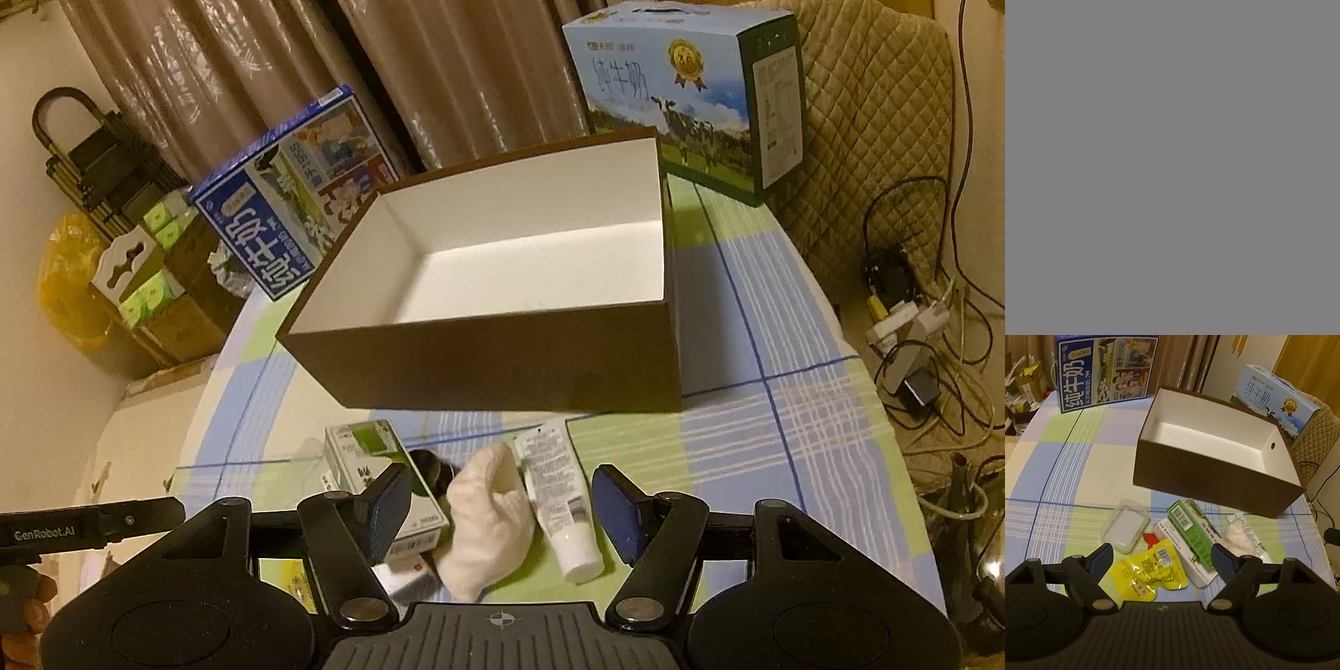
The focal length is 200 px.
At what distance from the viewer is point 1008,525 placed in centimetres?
28.1

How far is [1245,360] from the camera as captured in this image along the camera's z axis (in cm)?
75.7

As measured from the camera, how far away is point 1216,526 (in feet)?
1.284

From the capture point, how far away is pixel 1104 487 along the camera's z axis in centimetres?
38.0

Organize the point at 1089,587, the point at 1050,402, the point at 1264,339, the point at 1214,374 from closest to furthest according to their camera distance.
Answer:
the point at 1089,587 < the point at 1050,402 < the point at 1264,339 < the point at 1214,374

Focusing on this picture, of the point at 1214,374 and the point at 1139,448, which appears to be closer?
the point at 1139,448

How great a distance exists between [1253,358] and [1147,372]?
53.2cm

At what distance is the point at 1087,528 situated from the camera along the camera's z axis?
32.6cm

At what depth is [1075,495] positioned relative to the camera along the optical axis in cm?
35.3

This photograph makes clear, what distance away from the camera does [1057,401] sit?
49.9 centimetres

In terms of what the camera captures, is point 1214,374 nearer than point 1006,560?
No

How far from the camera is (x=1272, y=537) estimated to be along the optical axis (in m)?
0.407

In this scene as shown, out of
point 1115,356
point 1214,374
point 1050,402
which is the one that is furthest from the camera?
point 1214,374

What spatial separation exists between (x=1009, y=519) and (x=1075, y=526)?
14.0 centimetres

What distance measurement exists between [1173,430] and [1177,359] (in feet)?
3.467

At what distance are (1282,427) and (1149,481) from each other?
1.530 ft

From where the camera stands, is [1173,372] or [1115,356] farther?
[1173,372]

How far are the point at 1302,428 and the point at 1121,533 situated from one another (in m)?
0.573

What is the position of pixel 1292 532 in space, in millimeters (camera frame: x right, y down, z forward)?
(295, 74, 429)

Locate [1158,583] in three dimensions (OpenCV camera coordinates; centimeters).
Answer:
(-2.1, 12.5, 29.4)

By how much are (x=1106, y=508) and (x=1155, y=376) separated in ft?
4.593

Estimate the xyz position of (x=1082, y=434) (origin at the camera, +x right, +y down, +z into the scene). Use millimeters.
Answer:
(-220, -166, 444)

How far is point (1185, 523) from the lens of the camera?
29.9 centimetres
